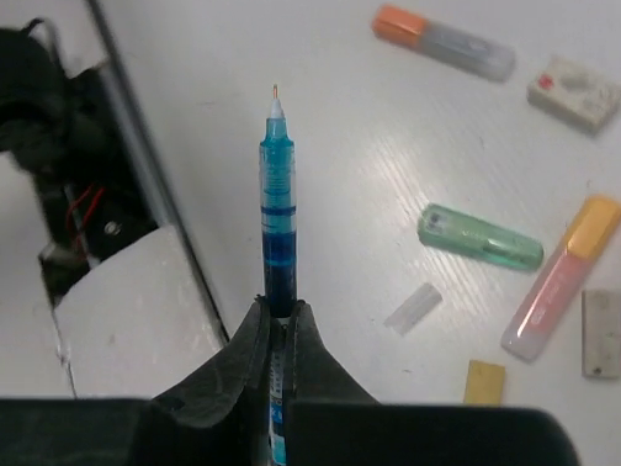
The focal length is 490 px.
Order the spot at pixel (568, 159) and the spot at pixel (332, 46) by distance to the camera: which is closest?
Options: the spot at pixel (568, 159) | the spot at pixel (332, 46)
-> the spot at pixel (568, 159)
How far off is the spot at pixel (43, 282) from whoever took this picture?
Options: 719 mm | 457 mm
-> 457 mm
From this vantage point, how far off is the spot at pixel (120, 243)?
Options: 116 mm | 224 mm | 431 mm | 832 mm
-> 431 mm
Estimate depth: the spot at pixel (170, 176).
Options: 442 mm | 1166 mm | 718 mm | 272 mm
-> 442 mm
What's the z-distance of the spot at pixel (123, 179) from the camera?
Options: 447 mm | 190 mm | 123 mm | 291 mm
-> 447 mm
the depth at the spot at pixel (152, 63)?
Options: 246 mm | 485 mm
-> 485 mm
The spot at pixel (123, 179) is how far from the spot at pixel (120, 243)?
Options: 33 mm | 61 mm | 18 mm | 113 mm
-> 61 mm
